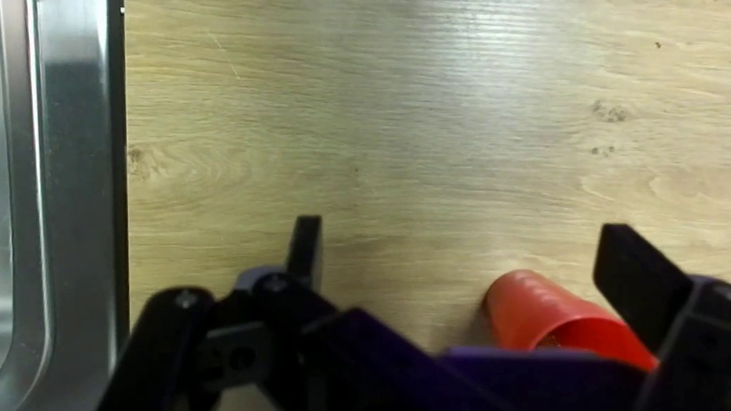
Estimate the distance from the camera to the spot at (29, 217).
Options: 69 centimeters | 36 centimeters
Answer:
36 centimeters
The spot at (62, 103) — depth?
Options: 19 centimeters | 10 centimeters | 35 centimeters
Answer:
35 centimeters
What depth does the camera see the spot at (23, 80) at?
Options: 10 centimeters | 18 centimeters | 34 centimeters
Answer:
34 centimeters
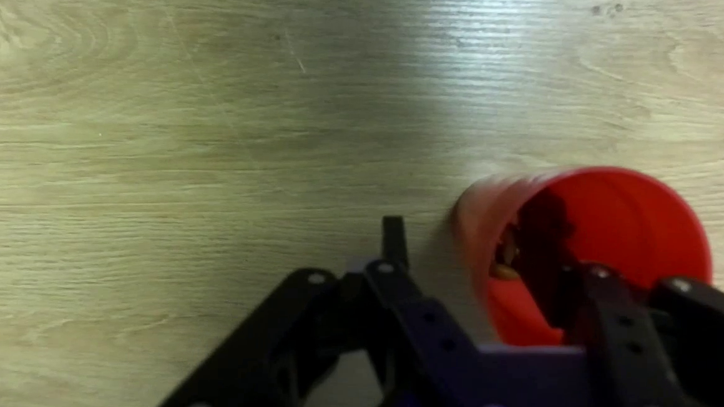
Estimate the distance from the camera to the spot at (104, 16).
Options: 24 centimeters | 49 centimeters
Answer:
24 centimeters
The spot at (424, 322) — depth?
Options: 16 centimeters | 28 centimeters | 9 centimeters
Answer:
9 centimeters
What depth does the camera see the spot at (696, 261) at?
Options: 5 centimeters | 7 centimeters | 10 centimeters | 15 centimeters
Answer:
15 centimeters
